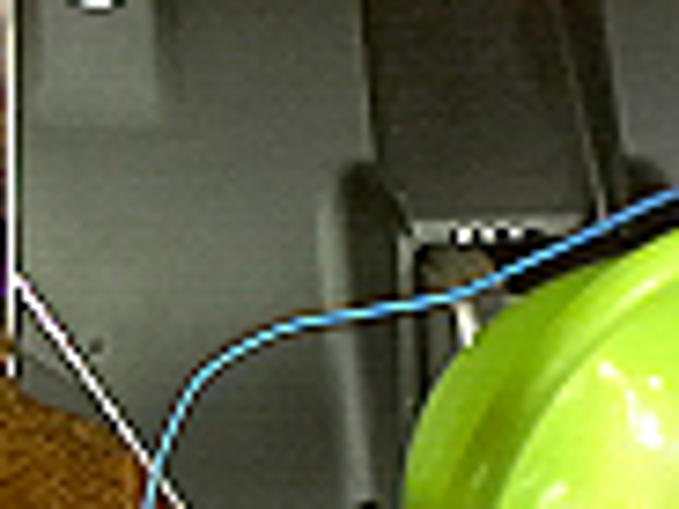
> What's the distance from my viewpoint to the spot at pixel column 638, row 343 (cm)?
About 14.6 centimetres from the camera.
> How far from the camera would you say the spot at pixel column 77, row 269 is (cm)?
Approximately 39.1 centimetres.
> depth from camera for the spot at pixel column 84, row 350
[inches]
That's 14.7 inches.
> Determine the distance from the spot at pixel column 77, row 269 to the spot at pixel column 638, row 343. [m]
About 0.329 metres, straight-line.
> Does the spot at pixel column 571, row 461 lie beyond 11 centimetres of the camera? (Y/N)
Y
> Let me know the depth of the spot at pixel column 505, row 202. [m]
Depth: 0.489 metres.
